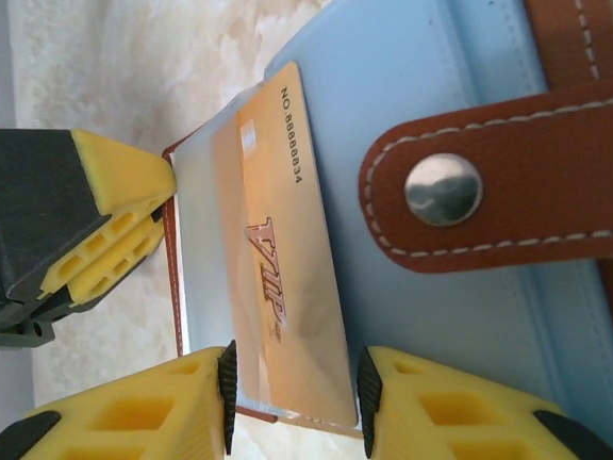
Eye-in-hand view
Question: Suppose the image is rotated 180 degrees. Which of the snap stud or the orange card seen at (279, 269) would end up nearer the top edge?
Answer: The orange card

Question: If this photo is mirrored horizontally, which side of the orange card seen at (279, 269) will the snap stud be on, left or right?
Answer: Left

Question: Suppose the image is rotated so its left edge becomes the top edge. Would the orange card seen at (279, 269) be below or above the snap stud?
Answer: Above

Question: To make 'the snap stud is ___ the camera than the orange card seen at (279, 269)' true, which would you put in the blank, farther from or closer to?
Answer: Closer to

